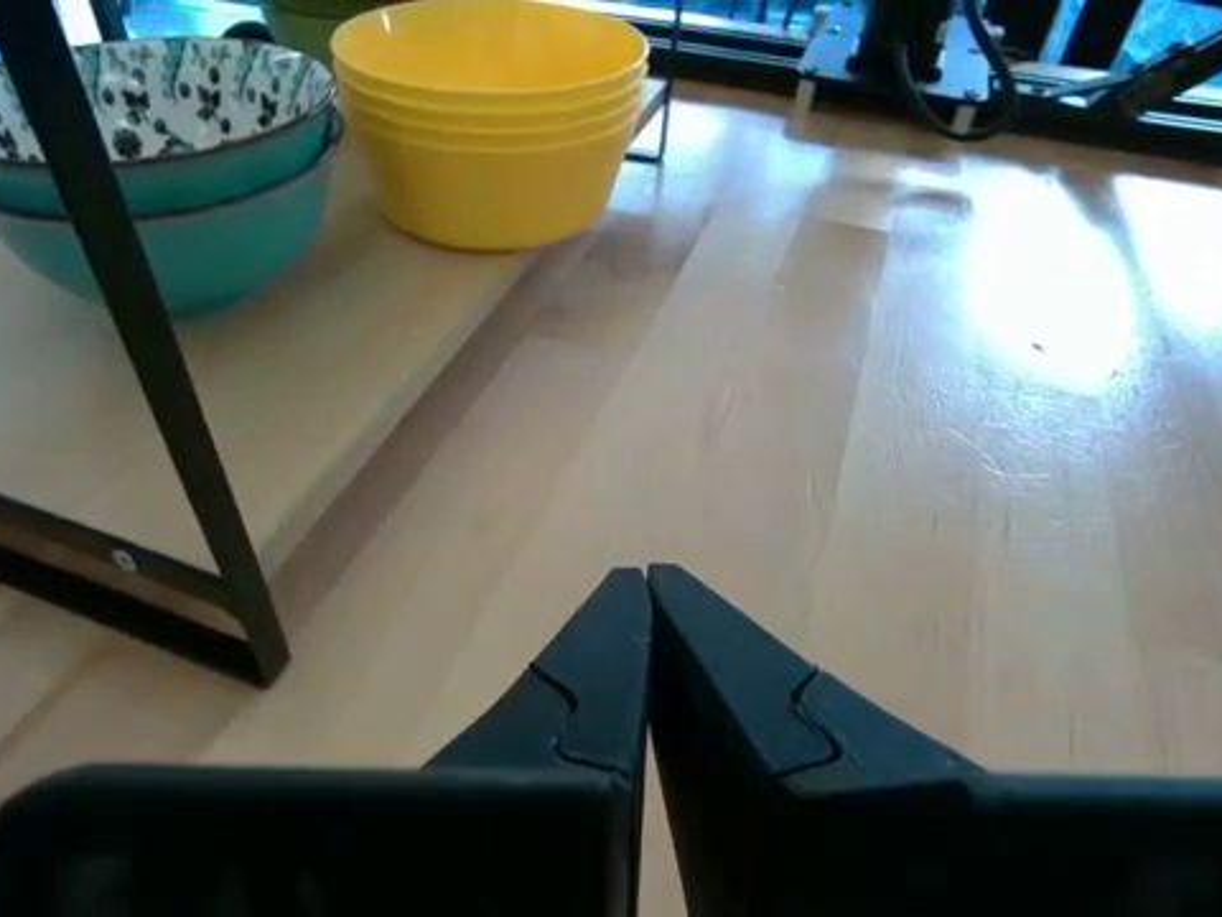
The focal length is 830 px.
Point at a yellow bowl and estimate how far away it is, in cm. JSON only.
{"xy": [451, 52], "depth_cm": 33.8}
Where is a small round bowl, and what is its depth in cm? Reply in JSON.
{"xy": [210, 103], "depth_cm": 29.8}
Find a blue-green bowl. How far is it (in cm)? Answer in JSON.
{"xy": [225, 245], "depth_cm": 24.0}
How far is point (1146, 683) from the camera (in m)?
0.241
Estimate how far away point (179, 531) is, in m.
0.211
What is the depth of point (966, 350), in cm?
36.8
